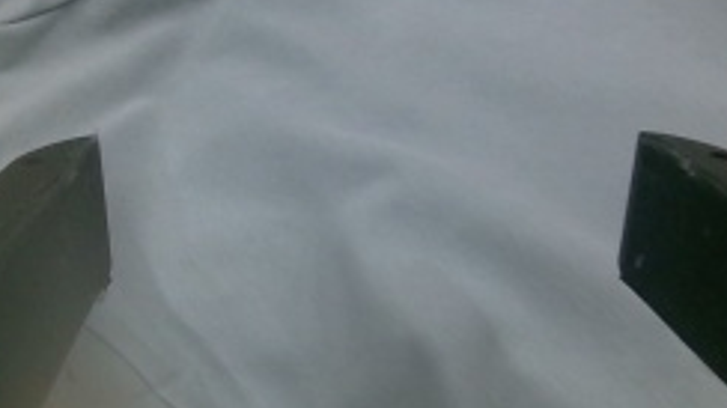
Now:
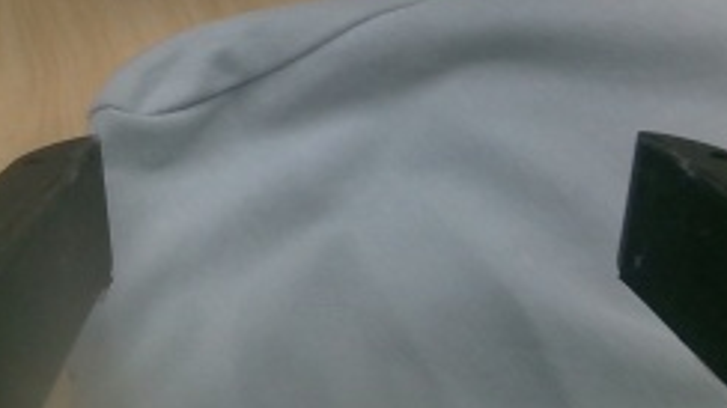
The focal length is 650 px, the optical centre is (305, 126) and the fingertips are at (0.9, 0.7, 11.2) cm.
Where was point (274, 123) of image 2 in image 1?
[100, 30]
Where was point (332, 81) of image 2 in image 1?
out of view
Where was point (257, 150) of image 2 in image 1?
[85, 50]
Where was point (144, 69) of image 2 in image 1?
out of view
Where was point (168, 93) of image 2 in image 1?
[10, 9]
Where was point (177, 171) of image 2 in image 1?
[20, 69]
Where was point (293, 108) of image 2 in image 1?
[113, 17]
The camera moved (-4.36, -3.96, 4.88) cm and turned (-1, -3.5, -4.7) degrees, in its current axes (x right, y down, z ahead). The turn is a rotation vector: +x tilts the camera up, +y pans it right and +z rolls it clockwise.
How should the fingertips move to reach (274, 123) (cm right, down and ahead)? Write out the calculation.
In image 1: (100, 30)
Lens distortion: small
With the camera's turn undone = (100, 30) rotated by (1, 3.5, 4.7) degrees = (151, 5)
Parallax in x = 151 - 274 = -123 px
Pixels from centre = 151 - 305 = -154 px
Depth = (focal length * move right - pixels from centre * move ahead) / parallax = (650 * (-4.36) - (-154) * 4.88) / (-123) = (-2834 - (-751.52)) / (-123) = -2082.48 / (-123) = 16.9 cm
Right of the camera = (x - centre x) * depth / focal length = (274 - 305) * 16.9 / 650 = -0.8 cm
Down from the camera = (y - centre y) * depth / focal length = (123 - 126) * 16.9 / 650 = -0.1 cm
From the fingertips = (right, down, depth) - fingertips = (-0.8, -0.1, 16.9) - (0.9, 0.7, 11.2) = (-1.7, -0.8, 5.7) cm
Between the fingers? no
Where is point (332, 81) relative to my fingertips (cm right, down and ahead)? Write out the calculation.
In image 1: out of view, so can't triangulate
Estimated depth ~ 16.4 cm
Right of the camera = (x - centre x) * depth / focal length = (332 - 305) * 16.4 / 650 = 0.7 cm
Down from the camera = (y - centre y) * depth / focal length = (81 - 126) * 16.4 / 650 = -1.1 cm
From the fingertips = (right, down, depth) - fingertips = (0.7, -1.1, 16.4) - (0.9, 0.7, 11.2) = (-0.2, -1.8, 5.2) cm
Between the fingers? no
